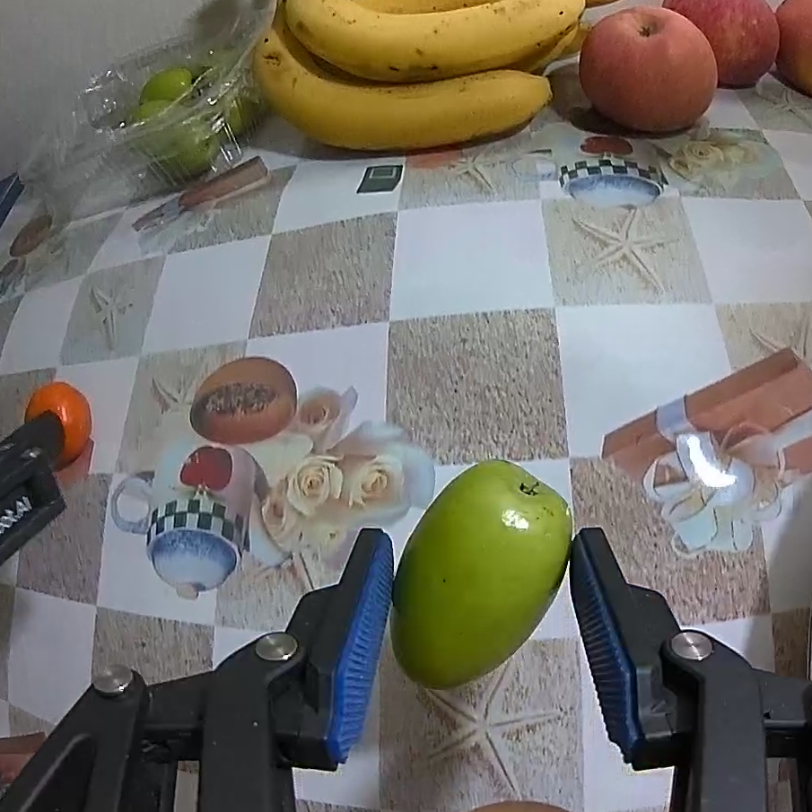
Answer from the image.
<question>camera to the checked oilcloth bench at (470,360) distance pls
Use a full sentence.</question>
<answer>The depth of the checked oilcloth bench at (470,360) is 20.9 centimeters.</answer>
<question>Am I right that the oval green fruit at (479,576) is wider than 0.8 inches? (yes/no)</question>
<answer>yes</answer>
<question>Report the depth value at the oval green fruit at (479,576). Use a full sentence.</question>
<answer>In camera coordinates, the oval green fruit at (479,576) has a depth of 10.9 centimeters.</answer>
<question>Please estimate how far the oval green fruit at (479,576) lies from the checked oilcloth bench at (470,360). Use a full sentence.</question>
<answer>In the real scene, the oval green fruit at (479,576) and the checked oilcloth bench at (470,360) are separated by 11.2 centimeters, point to point.</answer>
